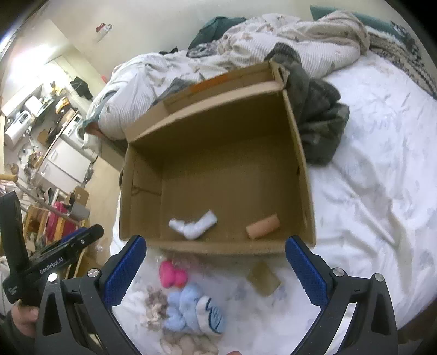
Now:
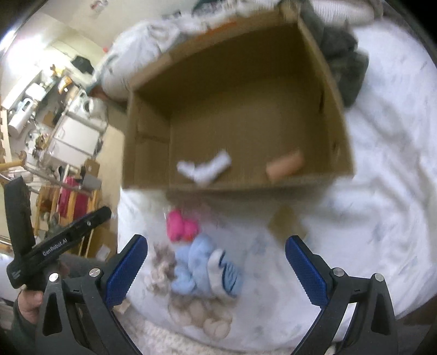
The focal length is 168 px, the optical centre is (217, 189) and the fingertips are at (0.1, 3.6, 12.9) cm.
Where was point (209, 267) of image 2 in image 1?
[197, 310]
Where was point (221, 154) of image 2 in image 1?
[208, 213]
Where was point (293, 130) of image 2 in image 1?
[271, 193]
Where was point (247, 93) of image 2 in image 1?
[233, 153]
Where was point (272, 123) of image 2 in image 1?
[254, 186]
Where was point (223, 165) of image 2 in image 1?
[209, 222]
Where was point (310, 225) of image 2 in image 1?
[283, 276]
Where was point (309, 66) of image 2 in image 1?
[289, 133]
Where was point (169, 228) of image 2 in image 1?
[161, 276]
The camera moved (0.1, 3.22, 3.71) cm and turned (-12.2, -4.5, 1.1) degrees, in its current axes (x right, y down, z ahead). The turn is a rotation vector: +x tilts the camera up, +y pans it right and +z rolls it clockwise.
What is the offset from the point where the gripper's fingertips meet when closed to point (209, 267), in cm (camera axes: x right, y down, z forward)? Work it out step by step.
In image 1: (197, 310)
Lens distortion: too large to triangulate
Depth: about 17.2 cm
Right of the camera: about -0.9 cm
Down from the camera: about 8.7 cm
Offset = (right, down, depth) - fingertips = (-0.9, 8.7, 17.2) - (0.1, 3.6, 12.9) = (-1.0, 5.1, 4.3) cm
Between the fingers? no
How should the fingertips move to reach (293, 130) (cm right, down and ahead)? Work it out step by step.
In image 1: (271, 193)
Lens distortion: too large to triangulate
Depth: about 20.2 cm
Right of the camera: about 10.4 cm
Down from the camera: about -8.0 cm
Offset = (right, down, depth) - fingertips = (10.4, -8.0, 20.2) - (0.1, 3.6, 12.9) = (10.3, -11.6, 7.3) cm
Between the fingers? no
